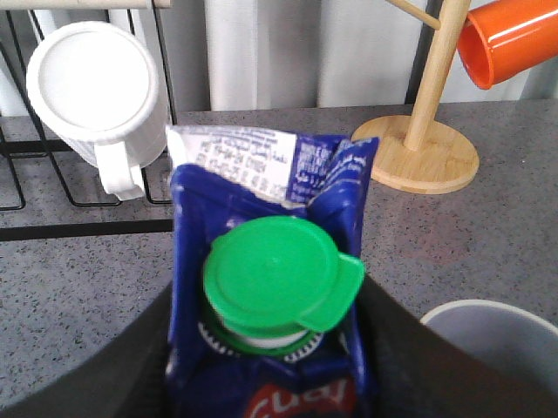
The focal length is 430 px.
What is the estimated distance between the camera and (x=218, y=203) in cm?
9.7

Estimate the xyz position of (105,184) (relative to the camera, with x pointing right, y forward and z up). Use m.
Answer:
(-0.104, 0.256, 0.003)

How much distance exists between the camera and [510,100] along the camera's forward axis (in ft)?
1.770

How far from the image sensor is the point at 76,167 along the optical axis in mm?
420

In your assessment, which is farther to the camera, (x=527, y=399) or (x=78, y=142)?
(x=78, y=142)

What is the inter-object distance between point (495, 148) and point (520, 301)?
20.1cm

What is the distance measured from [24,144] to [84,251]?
0.541 ft

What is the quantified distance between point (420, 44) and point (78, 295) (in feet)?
1.377

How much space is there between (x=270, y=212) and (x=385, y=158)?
0.349 meters

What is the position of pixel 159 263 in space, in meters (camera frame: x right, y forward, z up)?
(-0.094, 0.338, -0.058)

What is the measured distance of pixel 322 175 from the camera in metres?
0.110

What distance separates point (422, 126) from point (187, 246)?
38.2 centimetres

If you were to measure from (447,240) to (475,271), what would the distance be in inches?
1.33

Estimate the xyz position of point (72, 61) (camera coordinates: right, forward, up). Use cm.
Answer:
(-12.1, 25.2, 7.5)

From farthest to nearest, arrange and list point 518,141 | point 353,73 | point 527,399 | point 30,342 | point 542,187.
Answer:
1. point 353,73
2. point 518,141
3. point 542,187
4. point 30,342
5. point 527,399

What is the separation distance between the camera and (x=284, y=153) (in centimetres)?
10.9

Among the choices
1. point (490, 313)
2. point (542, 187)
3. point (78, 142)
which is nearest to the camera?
point (490, 313)

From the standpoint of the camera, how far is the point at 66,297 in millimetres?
313

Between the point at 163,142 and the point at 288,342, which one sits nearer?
the point at 288,342

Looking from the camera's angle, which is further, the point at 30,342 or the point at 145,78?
the point at 30,342

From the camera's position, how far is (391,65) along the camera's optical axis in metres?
0.500

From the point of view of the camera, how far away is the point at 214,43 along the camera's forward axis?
48.6cm

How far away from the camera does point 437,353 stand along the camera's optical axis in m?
0.075
